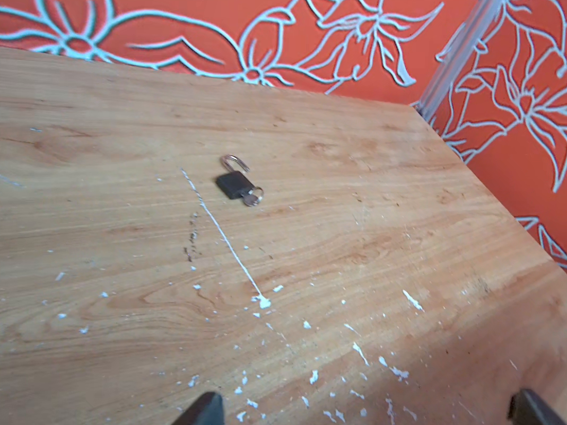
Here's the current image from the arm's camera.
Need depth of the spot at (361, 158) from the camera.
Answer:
around 56.8 cm
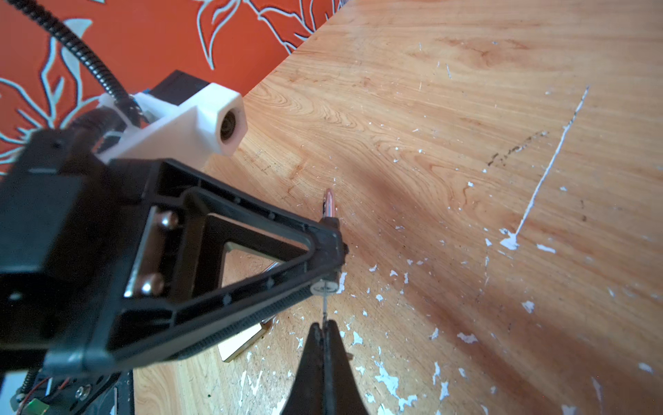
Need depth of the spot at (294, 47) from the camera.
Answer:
around 62.4 cm
